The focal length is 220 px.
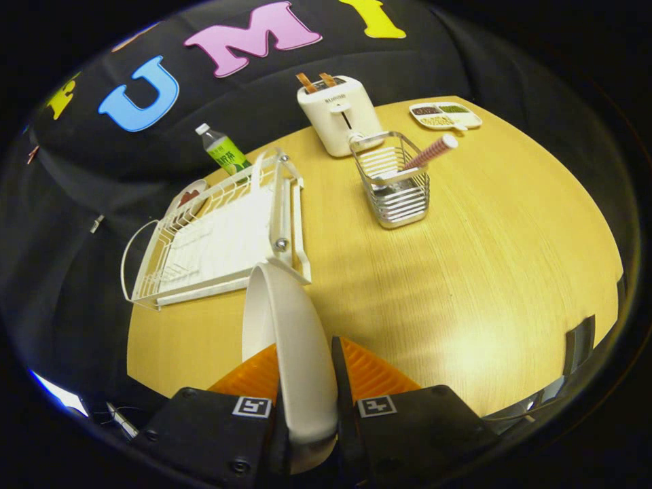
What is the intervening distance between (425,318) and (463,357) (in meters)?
0.062

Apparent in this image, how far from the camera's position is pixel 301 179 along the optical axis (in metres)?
0.394

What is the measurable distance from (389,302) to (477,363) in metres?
0.120

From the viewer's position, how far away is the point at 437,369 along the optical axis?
0.155m

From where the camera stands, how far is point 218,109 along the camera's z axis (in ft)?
1.598

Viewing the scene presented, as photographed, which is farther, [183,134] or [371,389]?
[183,134]

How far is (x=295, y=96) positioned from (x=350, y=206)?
1.614ft

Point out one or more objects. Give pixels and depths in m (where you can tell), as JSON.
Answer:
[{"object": "wooden table", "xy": [453, 272], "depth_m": 0.203}, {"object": "ceramic plate", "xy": [283, 325]}, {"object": "white wire dish rack", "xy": [216, 237]}]

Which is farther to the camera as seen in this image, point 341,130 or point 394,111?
point 394,111

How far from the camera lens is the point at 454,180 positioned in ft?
0.872

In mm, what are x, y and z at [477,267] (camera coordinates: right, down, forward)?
(160, 25, 193)

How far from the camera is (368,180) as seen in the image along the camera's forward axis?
212 millimetres

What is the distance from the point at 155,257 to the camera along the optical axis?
1.581 ft

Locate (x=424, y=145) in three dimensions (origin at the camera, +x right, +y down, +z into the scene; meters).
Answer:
(0.174, -0.201, 0.330)

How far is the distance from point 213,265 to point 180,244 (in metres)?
0.181

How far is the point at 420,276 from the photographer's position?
0.217m

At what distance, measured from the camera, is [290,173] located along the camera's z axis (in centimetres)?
41.0
